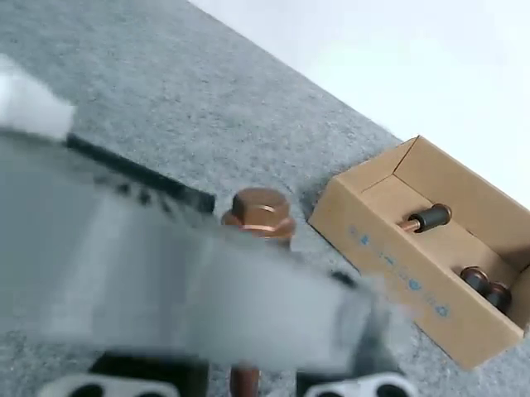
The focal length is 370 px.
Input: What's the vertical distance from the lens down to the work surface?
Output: approximately 20.0 centimeters
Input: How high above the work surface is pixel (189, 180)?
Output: approximately 0.0 centimeters
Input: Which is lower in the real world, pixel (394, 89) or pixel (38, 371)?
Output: pixel (38, 371)
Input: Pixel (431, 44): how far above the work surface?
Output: approximately 10.9 centimeters
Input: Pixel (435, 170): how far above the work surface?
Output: approximately 3.3 centimeters
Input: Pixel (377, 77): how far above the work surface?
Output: approximately 4.9 centimeters
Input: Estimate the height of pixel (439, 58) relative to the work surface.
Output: approximately 10.0 centimeters
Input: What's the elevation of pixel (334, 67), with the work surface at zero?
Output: approximately 3.2 centimeters
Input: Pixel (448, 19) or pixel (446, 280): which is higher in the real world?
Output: pixel (448, 19)
